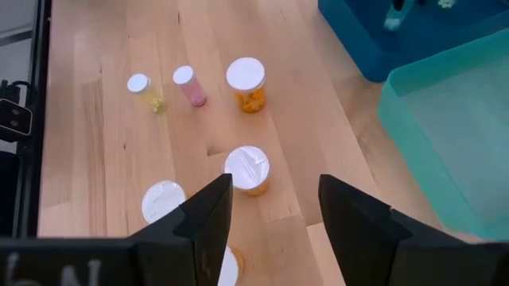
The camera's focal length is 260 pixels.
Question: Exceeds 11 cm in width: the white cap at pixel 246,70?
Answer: no

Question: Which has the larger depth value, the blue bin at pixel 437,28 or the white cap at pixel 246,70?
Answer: The blue bin is farther.

